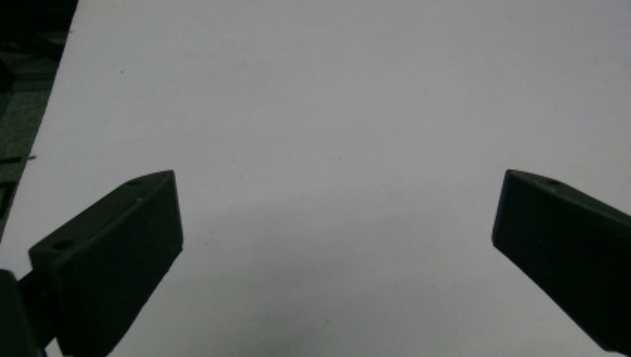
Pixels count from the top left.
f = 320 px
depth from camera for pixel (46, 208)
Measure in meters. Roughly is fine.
0.17 meters

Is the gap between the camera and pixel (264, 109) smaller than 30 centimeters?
Yes

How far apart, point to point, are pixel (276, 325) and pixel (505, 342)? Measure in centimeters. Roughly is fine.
10 centimeters

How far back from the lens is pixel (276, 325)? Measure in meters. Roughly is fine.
0.14 meters

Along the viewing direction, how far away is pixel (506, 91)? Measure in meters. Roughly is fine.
0.24 meters

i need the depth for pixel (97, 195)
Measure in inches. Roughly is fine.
7 inches

